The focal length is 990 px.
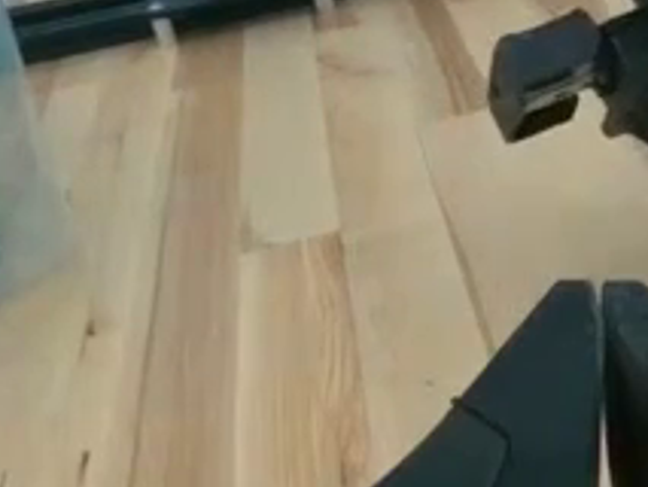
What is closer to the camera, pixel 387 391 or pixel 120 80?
pixel 387 391

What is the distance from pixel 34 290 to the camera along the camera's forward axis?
1.486 feet

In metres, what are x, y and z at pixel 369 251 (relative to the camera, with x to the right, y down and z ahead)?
(0.020, 0.003, 0.413)

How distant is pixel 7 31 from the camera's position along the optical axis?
1.354ft

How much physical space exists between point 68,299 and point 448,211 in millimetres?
162

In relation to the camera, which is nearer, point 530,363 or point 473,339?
point 530,363

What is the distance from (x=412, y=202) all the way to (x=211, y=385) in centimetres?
12.3

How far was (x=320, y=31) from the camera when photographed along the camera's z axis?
63.2 centimetres

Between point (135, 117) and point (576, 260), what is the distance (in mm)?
303

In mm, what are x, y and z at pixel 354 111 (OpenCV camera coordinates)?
(17, -71, 528)

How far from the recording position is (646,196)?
0.394m

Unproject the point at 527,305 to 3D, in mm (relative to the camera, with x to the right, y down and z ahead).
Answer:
(75, 23, 358)

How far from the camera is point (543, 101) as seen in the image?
327 mm

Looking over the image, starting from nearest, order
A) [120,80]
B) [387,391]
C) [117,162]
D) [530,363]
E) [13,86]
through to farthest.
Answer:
[530,363], [387,391], [13,86], [117,162], [120,80]

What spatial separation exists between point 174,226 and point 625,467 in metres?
0.392

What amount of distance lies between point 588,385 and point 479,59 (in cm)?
48.7

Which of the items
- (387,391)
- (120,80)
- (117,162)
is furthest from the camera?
(120,80)

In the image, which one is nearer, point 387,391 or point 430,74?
point 387,391

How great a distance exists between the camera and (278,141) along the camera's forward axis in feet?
1.697

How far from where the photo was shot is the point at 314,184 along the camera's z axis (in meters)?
0.471

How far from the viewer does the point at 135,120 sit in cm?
58.0

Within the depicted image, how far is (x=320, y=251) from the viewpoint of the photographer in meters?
0.423

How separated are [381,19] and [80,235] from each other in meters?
0.246
